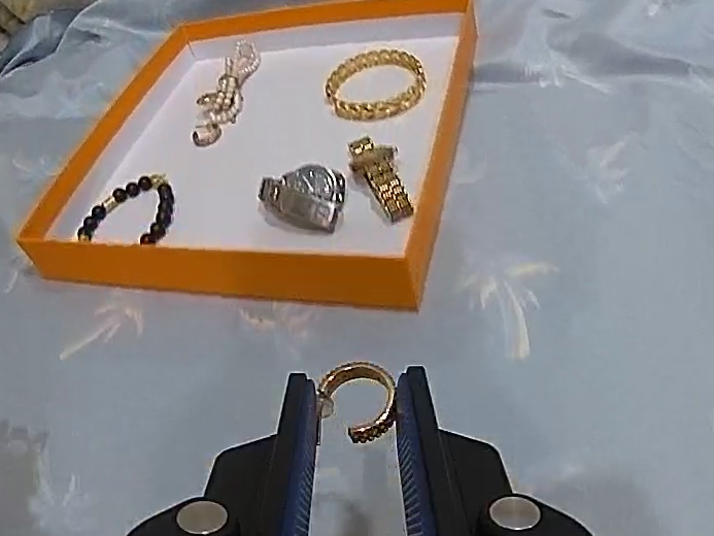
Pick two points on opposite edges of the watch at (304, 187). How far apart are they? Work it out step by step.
Physical size: about 3.1 cm
Edge pixels: (293, 227), (311, 164)
Size in the image = sqrt((311 - 293)^2 + (227 - 164)^2) = 66 px
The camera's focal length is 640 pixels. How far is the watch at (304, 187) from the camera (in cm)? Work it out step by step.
Distance = focal length * physical size / size in the image = 640 * 3.1 / 66 = 30.1 cm
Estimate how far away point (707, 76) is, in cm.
29.7
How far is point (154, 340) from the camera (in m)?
0.26
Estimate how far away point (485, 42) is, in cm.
35.8
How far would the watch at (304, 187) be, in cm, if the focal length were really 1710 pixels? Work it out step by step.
Distance = focal length * physical size / size in the image = 1710 * 3.1 / 66 = 80.3 cm
